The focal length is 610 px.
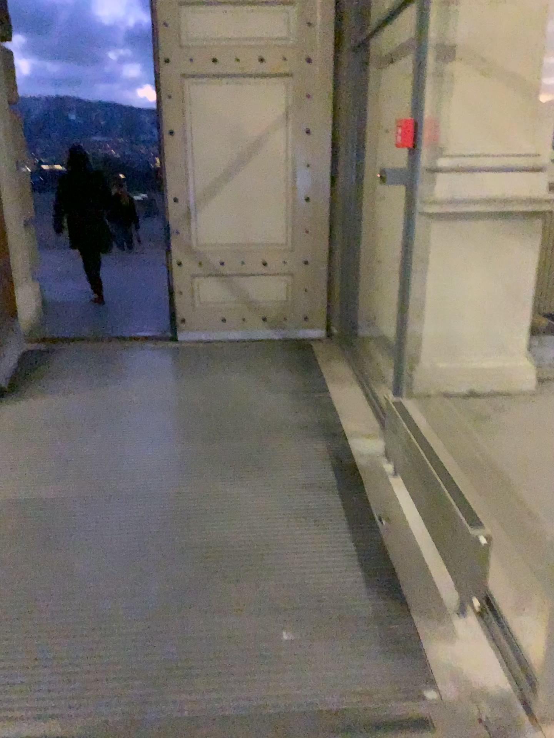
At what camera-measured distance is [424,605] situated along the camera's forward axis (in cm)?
220

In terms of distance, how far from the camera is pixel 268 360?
183 inches

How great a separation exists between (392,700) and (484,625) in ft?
1.46

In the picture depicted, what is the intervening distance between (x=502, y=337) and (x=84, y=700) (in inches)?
134

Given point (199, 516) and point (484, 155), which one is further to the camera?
point (484, 155)

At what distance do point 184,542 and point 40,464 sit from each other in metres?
1.07

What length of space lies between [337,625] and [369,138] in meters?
3.59

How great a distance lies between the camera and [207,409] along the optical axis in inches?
151

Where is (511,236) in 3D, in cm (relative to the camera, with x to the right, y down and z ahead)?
(153, -81, 399)

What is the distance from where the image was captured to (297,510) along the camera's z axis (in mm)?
2781

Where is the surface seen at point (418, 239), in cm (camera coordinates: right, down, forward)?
(92, -78, 395)

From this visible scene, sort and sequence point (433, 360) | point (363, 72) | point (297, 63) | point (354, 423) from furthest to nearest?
1. point (297, 63)
2. point (363, 72)
3. point (433, 360)
4. point (354, 423)

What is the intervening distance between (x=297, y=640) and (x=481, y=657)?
0.60 metres

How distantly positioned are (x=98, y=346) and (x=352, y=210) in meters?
2.32

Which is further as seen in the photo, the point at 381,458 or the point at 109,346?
the point at 109,346

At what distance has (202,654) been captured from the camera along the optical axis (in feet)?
6.56

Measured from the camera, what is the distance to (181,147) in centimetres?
498

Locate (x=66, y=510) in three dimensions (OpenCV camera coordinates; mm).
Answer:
(-948, 677, 2777)

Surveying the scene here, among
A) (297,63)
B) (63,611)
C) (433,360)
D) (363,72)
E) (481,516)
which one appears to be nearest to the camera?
(63,611)

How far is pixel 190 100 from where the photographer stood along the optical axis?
489 cm

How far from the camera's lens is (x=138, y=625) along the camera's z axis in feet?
6.92

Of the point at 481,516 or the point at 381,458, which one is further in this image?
the point at 381,458

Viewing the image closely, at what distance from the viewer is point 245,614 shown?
2.17 meters
